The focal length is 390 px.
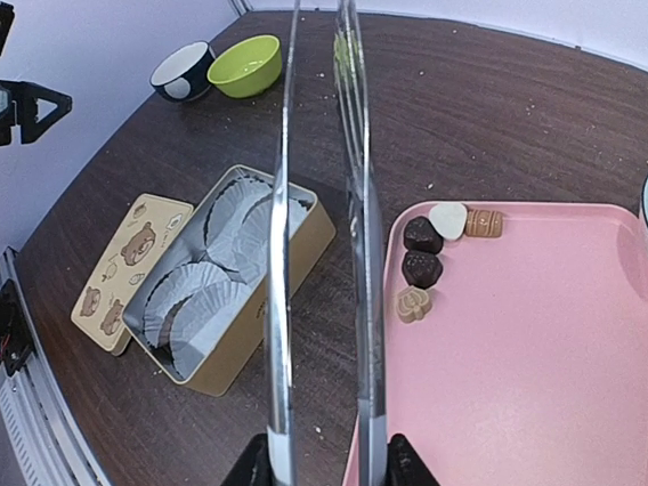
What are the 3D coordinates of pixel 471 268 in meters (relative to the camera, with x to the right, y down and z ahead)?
(0.116, 0.020, 0.289)

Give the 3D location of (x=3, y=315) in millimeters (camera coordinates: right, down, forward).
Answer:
(-477, 108, 433)

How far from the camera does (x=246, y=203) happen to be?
37.6 centimetres

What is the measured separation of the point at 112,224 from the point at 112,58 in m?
0.367

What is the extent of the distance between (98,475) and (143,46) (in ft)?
2.395

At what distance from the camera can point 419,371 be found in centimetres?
26.3

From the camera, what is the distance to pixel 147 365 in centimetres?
34.5

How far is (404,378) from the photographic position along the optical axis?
26.3 cm

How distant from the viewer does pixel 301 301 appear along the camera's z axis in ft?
1.074

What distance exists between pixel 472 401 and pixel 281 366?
0.215m

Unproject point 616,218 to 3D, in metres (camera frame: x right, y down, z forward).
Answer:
(0.242, -0.020, 0.257)

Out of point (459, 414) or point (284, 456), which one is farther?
point (459, 414)

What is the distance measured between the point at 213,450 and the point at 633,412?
1.056 ft

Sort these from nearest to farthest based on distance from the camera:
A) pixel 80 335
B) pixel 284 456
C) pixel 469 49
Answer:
pixel 284 456, pixel 80 335, pixel 469 49

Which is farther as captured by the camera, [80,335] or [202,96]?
[202,96]

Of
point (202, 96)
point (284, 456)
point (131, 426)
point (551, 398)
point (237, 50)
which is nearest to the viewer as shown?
point (284, 456)

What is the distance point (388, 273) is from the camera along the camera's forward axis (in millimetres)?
299

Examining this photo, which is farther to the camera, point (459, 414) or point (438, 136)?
point (438, 136)

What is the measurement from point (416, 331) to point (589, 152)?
0.240 metres

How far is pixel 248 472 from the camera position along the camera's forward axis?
0.071m

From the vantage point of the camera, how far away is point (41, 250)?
53.5cm

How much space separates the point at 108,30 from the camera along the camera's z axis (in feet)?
1.892

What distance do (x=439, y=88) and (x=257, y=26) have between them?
44.3 cm
